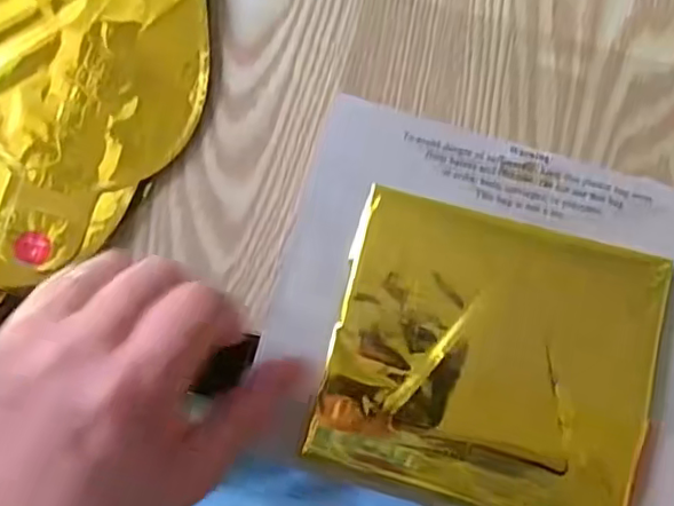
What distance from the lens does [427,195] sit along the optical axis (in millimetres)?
292

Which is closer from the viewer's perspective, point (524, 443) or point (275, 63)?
point (524, 443)

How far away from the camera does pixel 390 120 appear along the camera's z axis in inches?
11.77

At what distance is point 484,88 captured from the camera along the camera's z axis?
30.4cm

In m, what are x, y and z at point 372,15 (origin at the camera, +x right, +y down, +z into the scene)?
(0.017, -0.114, 0.310)

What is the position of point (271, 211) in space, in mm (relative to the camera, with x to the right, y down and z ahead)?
(-29, -19, 301)

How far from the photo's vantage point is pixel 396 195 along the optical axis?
11.46 inches

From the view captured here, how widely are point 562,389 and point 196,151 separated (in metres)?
0.193

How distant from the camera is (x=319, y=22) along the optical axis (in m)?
0.310

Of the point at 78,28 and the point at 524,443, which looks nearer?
the point at 524,443

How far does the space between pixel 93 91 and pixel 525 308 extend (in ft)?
0.717

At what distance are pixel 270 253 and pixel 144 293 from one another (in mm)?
82

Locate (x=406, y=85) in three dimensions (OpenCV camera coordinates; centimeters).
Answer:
(3.3, -7.9, 30.4)

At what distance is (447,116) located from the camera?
0.302 metres

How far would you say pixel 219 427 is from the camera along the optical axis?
0.830ft

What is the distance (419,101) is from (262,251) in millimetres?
100

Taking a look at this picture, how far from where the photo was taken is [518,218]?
289mm

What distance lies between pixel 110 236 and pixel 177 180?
0.038 meters

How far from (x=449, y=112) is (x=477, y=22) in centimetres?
4.8

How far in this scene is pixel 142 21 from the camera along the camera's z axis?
30.5cm

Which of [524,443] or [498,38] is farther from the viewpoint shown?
[498,38]
